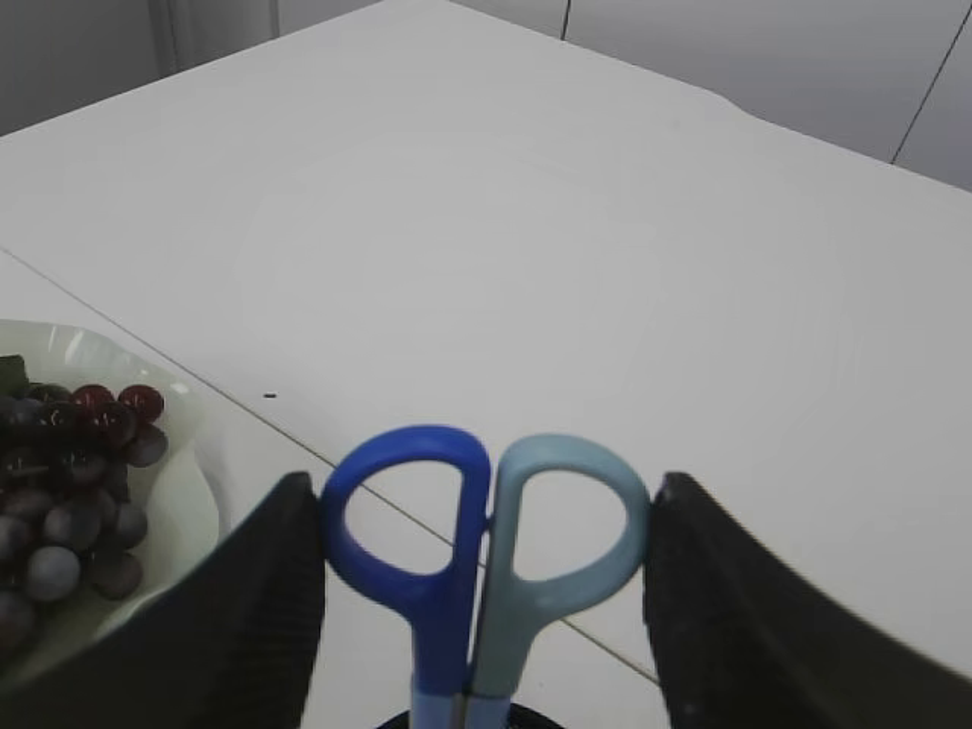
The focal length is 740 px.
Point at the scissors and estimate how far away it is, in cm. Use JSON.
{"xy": [457, 694], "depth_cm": 13.2}
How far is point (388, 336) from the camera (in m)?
0.46
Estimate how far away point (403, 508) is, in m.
0.37
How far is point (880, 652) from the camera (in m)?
0.07
